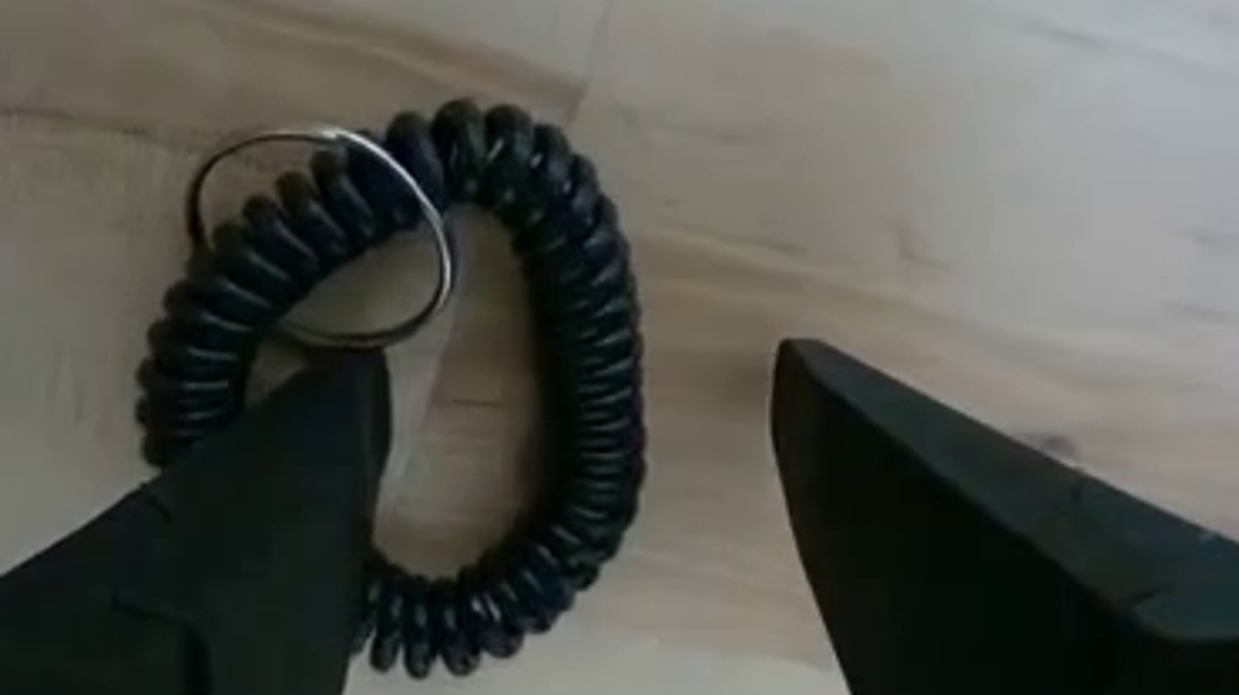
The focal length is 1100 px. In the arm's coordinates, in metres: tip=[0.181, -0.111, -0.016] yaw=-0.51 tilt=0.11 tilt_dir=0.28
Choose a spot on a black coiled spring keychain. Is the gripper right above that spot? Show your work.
Black coiled spring keychain: pixel (585, 364)
Going straight down, the gripper lands at: (597, 399)
Gap right in the image ≈ -0.001 m
Gap up in the image ≈ 0.006 m
Image right, in the arm's axes = (cos(yaw), sin(yaw)) = (cos(-0.51), sin(-0.51)) = (0.873, -0.488)
Image up, in the arm's axes = (-sin(yaw), cos(yaw)) = (0.488, 0.873)
Move = gap right · image right + gap up · image up = -0.001 · (0.873, -0.488) + 0.006 · (0.488, 0.873) = (0.002, 0.006) m
Target = tip + move = (0.181, -0.111) + (0.002, 0.006) = (0.183, -0.105) m
Length of the move = √(0.002² + 0.006²) = 0.006 m
Lined up (within 0.02 m)? 0.006 < 0.02, so yes
